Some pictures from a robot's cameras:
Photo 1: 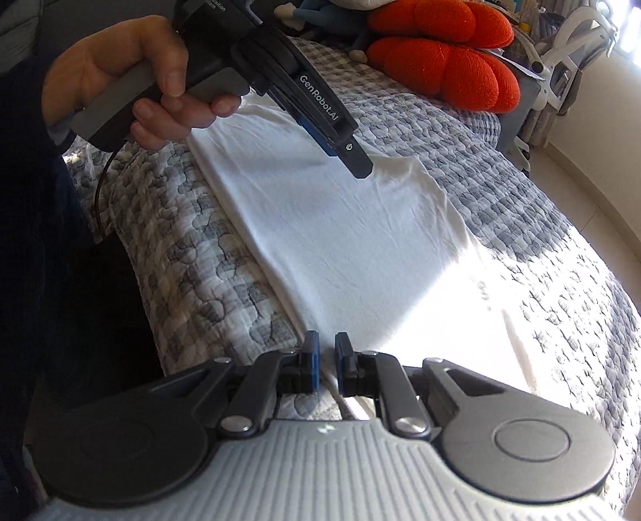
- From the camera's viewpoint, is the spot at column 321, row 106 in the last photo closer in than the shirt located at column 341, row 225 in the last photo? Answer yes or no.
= Yes.
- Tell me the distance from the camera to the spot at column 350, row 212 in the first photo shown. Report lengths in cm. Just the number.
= 23.8
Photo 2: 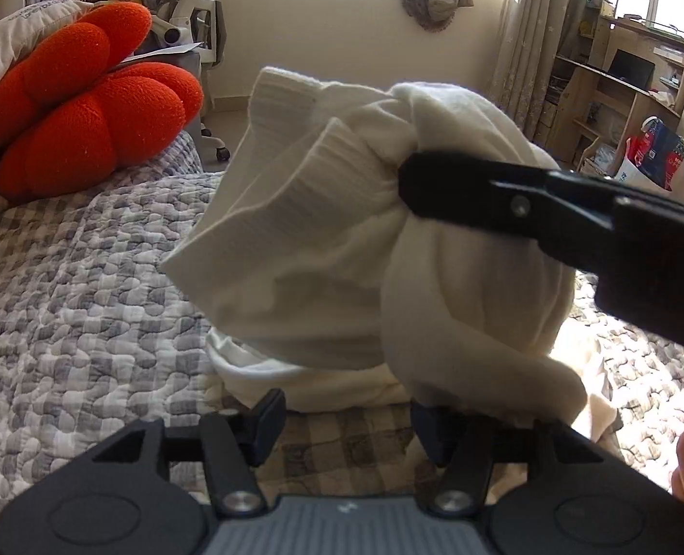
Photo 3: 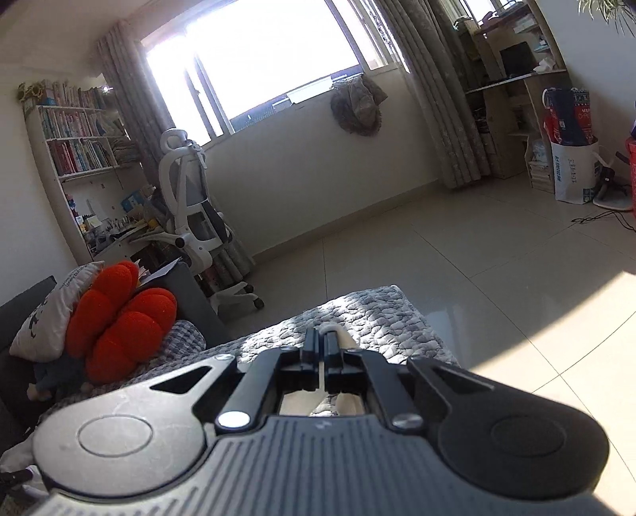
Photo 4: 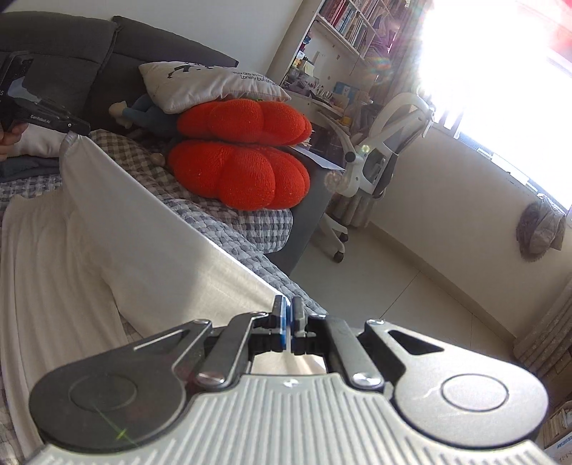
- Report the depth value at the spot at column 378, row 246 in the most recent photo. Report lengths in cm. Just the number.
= 202.9
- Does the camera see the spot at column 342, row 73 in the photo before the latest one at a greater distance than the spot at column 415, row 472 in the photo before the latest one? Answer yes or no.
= Yes.
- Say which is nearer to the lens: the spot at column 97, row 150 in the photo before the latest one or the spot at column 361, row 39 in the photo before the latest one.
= spot at column 97, row 150 in the photo before the latest one
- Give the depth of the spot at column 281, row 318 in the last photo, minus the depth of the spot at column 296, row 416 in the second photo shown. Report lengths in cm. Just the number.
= -8.0
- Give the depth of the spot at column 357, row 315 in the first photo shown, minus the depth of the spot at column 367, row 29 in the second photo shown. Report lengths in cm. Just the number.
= -161.9
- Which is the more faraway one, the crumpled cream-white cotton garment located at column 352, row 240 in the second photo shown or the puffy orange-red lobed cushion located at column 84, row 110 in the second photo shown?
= puffy orange-red lobed cushion
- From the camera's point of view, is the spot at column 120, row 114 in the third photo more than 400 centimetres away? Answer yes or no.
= No.
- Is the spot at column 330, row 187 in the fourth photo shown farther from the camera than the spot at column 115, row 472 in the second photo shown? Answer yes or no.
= Yes.
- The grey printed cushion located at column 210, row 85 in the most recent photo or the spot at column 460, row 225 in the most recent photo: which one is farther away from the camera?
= spot at column 460, row 225 in the most recent photo
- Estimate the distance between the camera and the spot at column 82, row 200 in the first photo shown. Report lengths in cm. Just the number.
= 28.3
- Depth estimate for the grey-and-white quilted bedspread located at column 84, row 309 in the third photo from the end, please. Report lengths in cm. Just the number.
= 22.7
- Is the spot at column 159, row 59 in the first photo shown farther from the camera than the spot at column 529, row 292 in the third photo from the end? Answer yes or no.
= Yes.
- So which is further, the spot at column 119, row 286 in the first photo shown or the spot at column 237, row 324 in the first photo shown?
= spot at column 119, row 286 in the first photo shown
